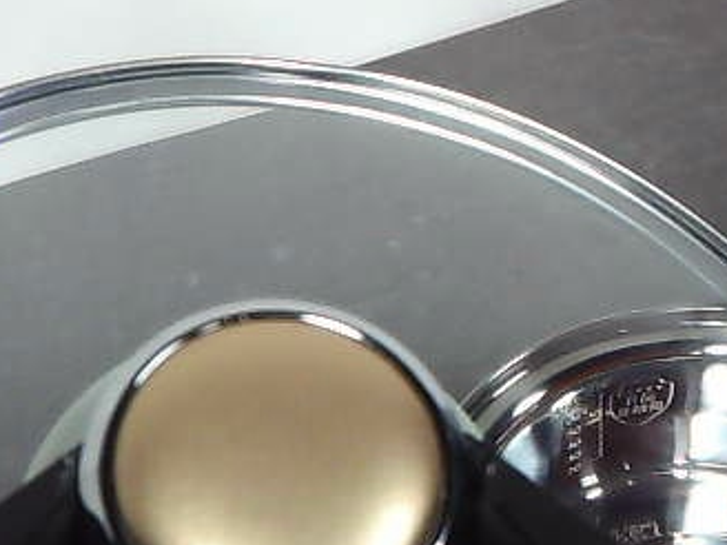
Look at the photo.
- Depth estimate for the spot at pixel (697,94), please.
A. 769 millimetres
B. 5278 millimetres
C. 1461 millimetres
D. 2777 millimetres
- A
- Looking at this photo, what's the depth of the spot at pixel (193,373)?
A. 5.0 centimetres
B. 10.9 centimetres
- B
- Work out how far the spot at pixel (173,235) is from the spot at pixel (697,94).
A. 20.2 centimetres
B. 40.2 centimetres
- B
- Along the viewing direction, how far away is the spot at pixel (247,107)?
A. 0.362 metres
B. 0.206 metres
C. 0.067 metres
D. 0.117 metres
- B
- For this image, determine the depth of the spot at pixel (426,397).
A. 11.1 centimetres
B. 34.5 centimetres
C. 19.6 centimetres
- A
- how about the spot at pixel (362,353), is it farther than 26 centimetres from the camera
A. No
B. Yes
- A
